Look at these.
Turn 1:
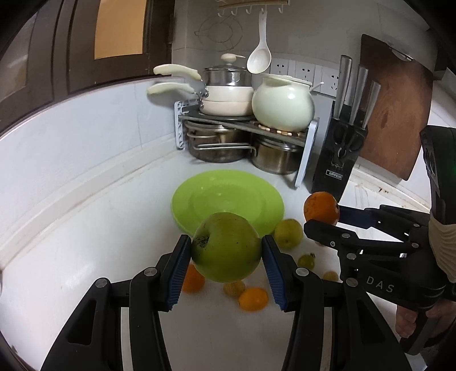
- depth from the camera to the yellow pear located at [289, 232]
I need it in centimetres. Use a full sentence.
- The camera is 25.5 centimetres from the yellow pear located at [289, 232].
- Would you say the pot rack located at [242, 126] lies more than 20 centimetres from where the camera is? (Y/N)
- Y
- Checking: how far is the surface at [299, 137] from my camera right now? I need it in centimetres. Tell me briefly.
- About 36.7 centimetres.
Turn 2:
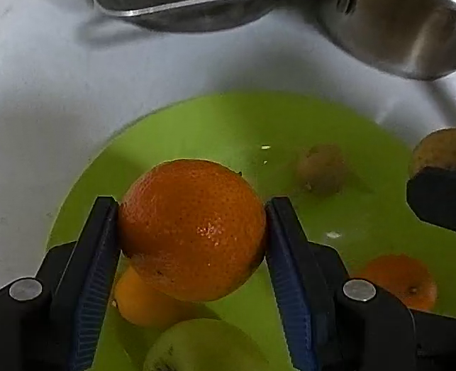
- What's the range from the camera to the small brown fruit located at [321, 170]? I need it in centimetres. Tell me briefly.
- Estimated at 22.5 centimetres.
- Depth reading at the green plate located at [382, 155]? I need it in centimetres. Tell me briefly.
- Approximately 24.6 centimetres.
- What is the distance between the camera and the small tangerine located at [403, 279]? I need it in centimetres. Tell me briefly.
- Maybe 18.6 centimetres.
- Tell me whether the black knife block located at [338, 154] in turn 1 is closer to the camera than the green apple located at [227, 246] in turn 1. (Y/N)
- N
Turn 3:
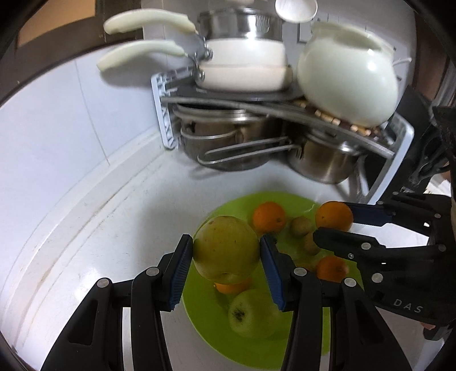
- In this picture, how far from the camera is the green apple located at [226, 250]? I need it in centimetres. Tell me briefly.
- I'd estimate 10.4 centimetres.
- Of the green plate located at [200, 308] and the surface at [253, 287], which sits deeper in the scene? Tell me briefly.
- The surface at [253, 287] is the farther one.
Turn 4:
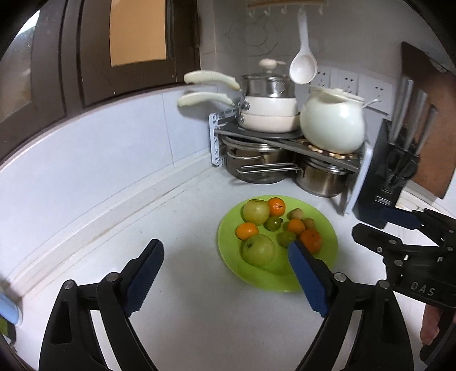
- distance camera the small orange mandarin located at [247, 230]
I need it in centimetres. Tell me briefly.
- That's 29.3 centimetres.
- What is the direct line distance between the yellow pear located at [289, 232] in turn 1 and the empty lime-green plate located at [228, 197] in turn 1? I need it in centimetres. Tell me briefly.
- The distance is about 16.4 centimetres.
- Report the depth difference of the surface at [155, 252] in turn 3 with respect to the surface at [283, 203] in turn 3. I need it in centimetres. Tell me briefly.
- Estimated -3.1 centimetres.
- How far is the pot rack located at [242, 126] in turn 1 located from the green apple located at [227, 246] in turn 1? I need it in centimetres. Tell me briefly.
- Just about 36.3 centimetres.
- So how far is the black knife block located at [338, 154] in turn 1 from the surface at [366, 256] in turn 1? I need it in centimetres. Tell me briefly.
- Somewhere around 32.1 centimetres.
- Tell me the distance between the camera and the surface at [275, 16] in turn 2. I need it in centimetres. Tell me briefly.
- The surface at [275, 16] in turn 2 sits about 32.7 centimetres away.
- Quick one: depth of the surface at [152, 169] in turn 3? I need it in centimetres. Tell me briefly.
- It's about 32.4 centimetres away.
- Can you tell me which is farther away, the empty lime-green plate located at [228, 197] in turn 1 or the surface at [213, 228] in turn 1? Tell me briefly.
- That's the empty lime-green plate located at [228, 197] in turn 1.
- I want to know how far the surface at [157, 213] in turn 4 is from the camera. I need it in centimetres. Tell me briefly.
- Roughly 38.6 centimetres from the viewpoint.
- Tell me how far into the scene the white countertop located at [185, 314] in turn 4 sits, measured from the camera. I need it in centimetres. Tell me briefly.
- Looks like 20.4 centimetres.
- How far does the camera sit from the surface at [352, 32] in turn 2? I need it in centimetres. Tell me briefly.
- The depth is 29.3 centimetres.
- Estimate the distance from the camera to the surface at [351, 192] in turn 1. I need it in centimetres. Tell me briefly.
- Looks like 42.4 centimetres.
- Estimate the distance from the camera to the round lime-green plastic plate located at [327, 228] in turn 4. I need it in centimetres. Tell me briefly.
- 30.0 centimetres, roughly.
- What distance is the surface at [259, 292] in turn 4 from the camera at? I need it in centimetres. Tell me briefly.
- The depth is 23.0 centimetres.
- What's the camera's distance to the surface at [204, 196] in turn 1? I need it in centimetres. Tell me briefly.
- 37.6 centimetres, roughly.
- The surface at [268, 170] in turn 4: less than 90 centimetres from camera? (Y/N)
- Y
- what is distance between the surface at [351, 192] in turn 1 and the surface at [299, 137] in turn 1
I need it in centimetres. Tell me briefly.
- About 24.5 centimetres, straight-line.
